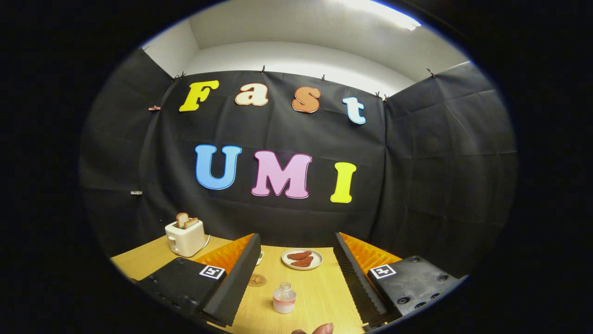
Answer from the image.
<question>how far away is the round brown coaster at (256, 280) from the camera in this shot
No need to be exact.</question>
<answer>0.38 metres</answer>
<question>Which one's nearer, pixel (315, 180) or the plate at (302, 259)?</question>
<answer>The plate at (302, 259)</answer>
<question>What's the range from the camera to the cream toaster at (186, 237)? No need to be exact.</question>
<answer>0.44 metres</answer>
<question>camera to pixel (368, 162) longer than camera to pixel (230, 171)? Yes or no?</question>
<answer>Yes</answer>
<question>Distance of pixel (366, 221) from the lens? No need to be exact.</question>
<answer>0.95 metres</answer>
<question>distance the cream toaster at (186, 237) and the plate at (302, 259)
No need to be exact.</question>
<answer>0.54 metres</answer>
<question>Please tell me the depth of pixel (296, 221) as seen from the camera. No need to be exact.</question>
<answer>0.87 metres</answer>
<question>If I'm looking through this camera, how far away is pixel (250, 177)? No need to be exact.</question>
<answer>0.84 metres</answer>
